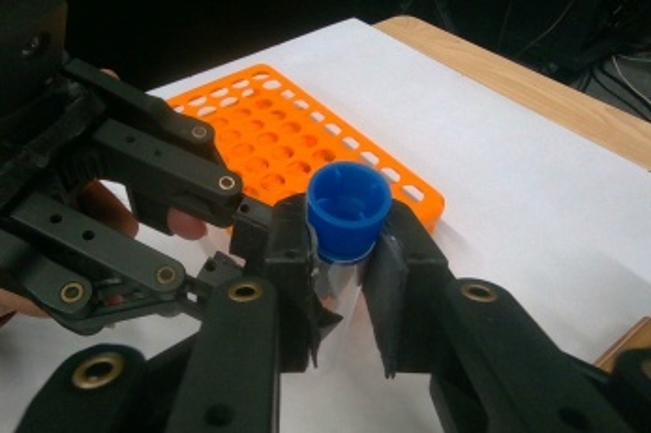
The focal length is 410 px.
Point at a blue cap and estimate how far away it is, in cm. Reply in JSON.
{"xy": [349, 194], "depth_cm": 7.6}
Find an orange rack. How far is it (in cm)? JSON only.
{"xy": [280, 134], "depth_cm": 32.7}
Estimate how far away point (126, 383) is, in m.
0.05
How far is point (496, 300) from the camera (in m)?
0.07
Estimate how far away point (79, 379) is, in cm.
5.4
